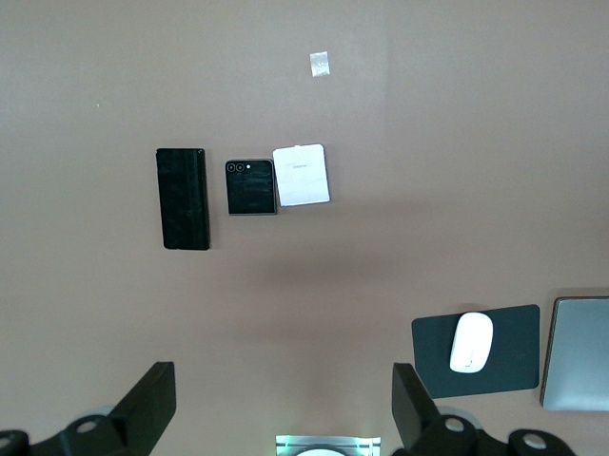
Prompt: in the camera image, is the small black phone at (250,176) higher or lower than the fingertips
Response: higher

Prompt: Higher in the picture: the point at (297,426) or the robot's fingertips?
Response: the robot's fingertips

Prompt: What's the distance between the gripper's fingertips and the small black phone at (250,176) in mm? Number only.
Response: 415

